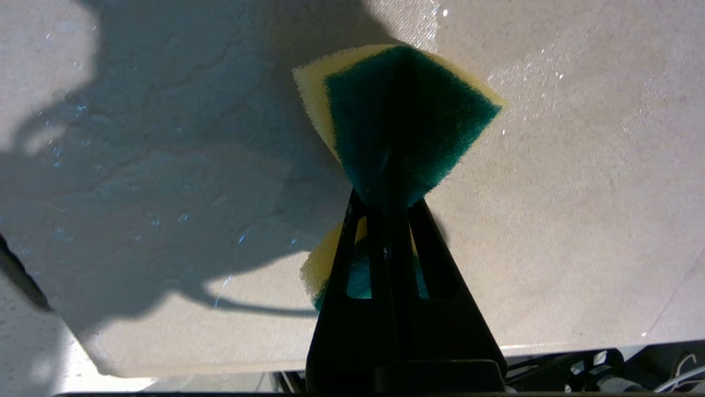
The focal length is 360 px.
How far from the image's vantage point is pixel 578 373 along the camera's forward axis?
52.6 centimetres

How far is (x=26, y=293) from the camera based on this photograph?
9.69 inches

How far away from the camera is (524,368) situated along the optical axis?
0.512 meters

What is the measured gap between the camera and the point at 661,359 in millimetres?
721

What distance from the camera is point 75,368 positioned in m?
0.277

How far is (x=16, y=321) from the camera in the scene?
0.818ft
